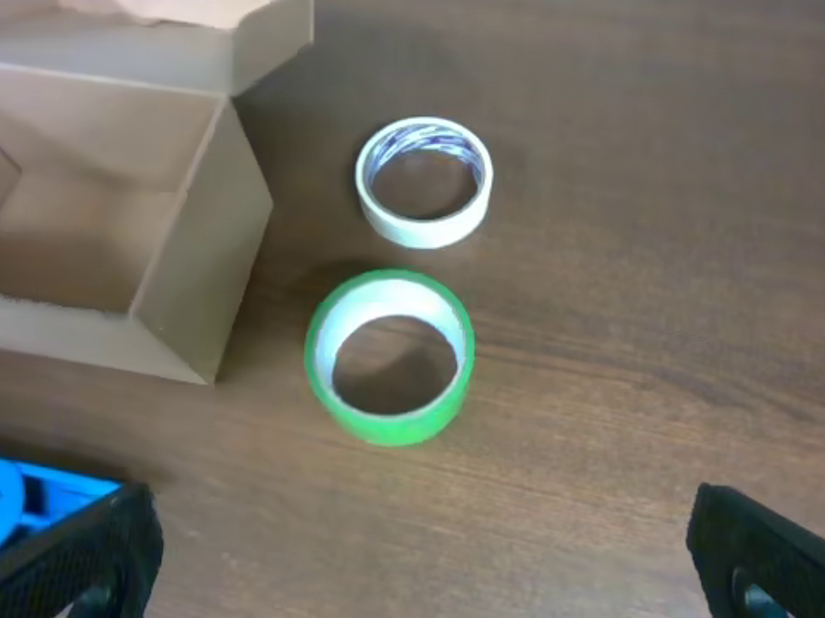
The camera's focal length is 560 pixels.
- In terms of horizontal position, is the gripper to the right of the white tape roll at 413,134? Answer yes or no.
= yes
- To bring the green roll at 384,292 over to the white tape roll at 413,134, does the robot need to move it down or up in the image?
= up
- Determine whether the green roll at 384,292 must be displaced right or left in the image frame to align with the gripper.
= right
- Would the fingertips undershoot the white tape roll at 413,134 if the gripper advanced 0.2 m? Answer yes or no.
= yes
